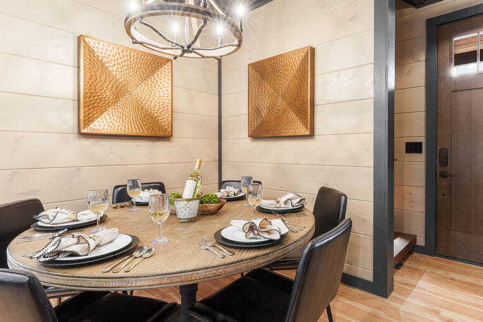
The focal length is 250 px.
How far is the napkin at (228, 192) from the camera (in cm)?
197.0
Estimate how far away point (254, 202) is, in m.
1.29
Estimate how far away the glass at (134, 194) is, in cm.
155.6
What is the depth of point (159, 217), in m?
1.00
